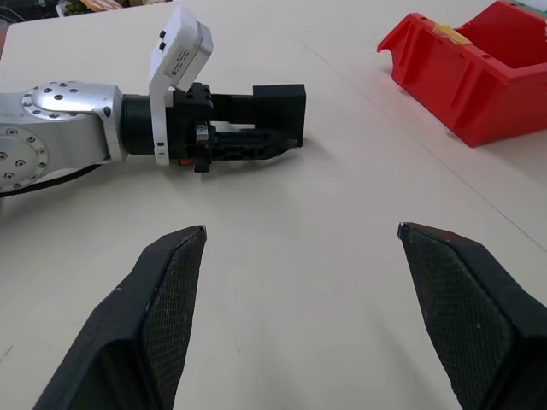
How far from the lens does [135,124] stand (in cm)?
25.1

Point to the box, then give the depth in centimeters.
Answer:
(279, 98), 27.4 centimeters

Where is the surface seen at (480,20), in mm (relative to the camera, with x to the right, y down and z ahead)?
(241, -210, 379)

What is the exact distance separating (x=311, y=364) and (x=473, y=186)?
0.702ft

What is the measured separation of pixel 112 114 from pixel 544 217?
1.114 ft

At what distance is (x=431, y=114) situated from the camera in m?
0.36

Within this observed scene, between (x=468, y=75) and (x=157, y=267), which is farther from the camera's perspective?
(x=468, y=75)

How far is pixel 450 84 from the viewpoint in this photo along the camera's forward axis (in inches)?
12.51

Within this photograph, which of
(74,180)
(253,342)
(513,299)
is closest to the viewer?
(513,299)

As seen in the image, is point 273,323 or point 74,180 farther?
point 74,180

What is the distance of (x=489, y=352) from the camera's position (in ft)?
0.20

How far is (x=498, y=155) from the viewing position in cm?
31.7

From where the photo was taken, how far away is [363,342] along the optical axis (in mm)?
193

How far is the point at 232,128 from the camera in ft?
1.04

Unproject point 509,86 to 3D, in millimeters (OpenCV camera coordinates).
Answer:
(196, -96, 271)

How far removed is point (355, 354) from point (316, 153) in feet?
0.59

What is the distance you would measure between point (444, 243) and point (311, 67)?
394mm

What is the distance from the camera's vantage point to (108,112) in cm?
24.0
